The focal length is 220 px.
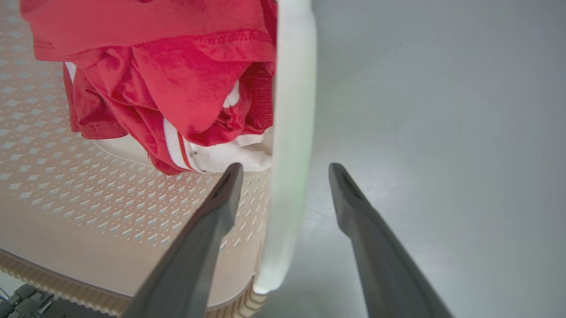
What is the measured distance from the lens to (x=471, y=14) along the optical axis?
0.176 m

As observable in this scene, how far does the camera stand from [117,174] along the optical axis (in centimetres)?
25.3

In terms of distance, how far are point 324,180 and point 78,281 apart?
0.752ft

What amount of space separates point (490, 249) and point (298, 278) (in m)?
0.243

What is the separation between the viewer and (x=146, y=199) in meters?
0.231

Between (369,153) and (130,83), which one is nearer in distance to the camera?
(130,83)

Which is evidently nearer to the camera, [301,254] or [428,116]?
[428,116]

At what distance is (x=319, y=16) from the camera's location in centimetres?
19.7

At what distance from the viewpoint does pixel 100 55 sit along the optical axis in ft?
0.472

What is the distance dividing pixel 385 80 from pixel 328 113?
0.199ft

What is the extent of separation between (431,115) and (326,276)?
0.801ft

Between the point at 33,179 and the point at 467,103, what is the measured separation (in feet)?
1.403

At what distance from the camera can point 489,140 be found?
207mm

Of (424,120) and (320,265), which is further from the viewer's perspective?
(320,265)

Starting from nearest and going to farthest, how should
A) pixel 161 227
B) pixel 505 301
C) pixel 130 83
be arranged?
pixel 130 83 → pixel 161 227 → pixel 505 301

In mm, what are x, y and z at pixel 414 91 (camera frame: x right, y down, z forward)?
(127, -63, 206)

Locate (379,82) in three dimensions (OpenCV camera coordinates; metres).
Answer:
(0.095, -0.072, 0.208)

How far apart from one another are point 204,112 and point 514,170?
0.996 ft

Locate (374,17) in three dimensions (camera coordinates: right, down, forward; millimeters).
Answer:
(82, -123, 190)

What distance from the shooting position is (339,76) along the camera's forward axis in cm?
21.2

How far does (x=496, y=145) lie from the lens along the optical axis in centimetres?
20.8

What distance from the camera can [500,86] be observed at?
19.0 cm

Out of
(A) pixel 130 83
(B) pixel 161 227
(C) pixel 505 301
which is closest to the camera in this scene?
(A) pixel 130 83
